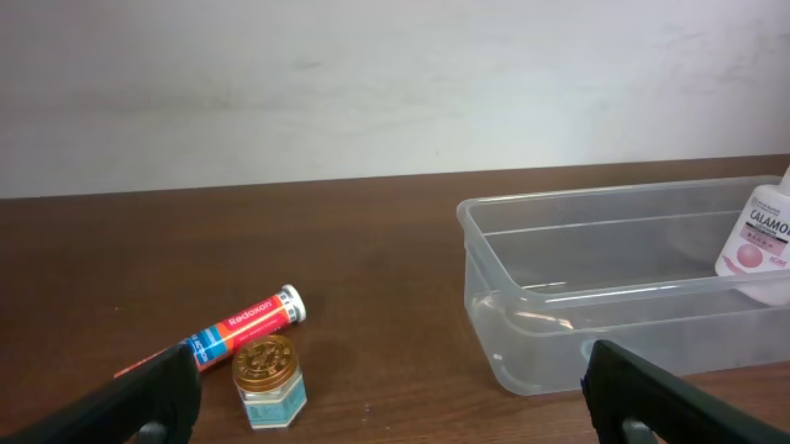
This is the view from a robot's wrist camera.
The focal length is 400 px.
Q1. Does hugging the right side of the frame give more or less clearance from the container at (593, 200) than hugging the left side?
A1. less

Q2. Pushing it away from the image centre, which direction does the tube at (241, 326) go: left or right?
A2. left

